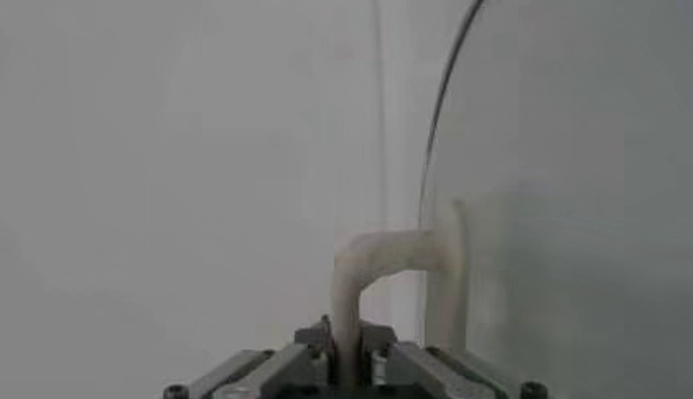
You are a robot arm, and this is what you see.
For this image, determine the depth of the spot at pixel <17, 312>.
approx. 0.413 m
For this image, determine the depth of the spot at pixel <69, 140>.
approx. 0.423 m
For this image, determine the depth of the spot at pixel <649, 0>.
approx. 0.166 m
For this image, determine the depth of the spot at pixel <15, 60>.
approx. 0.414 m
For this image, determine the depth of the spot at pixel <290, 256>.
approx. 0.459 m
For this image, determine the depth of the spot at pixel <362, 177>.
approx. 0.465 m
